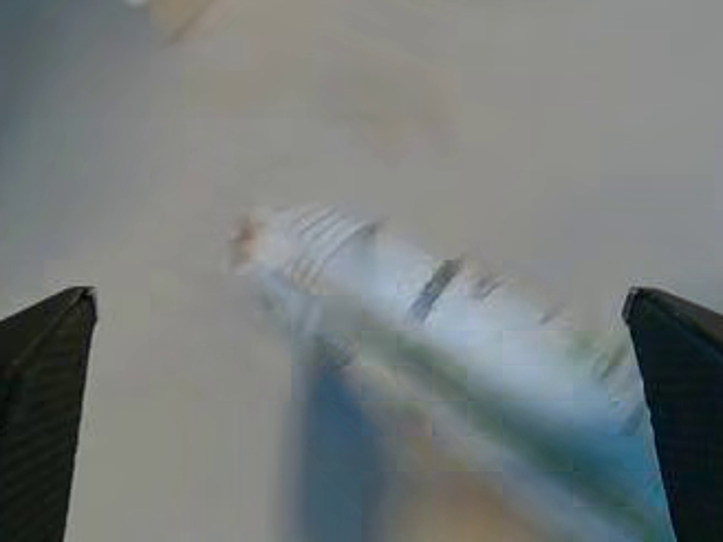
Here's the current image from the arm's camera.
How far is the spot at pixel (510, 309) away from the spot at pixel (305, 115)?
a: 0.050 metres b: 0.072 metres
b: 0.072 metres

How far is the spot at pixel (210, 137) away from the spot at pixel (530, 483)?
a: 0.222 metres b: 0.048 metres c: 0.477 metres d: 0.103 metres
d: 0.103 metres

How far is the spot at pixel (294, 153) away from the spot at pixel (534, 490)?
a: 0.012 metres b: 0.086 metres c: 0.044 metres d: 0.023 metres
b: 0.086 metres

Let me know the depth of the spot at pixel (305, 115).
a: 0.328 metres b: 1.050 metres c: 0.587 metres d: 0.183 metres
d: 0.183 metres

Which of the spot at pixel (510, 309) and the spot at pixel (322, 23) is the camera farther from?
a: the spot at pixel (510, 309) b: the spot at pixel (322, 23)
b: the spot at pixel (322, 23)

